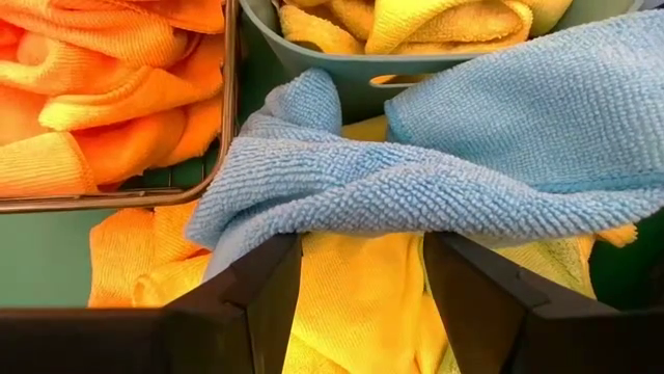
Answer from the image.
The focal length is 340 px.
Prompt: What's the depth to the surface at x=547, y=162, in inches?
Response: 4.4 in

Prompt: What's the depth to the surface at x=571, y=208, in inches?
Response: 3.6 in

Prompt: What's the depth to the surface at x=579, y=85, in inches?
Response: 4.1 in

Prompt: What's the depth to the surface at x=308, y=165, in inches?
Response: 4.0 in

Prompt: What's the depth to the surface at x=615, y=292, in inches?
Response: 9.0 in

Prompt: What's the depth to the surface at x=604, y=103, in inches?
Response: 4.0 in

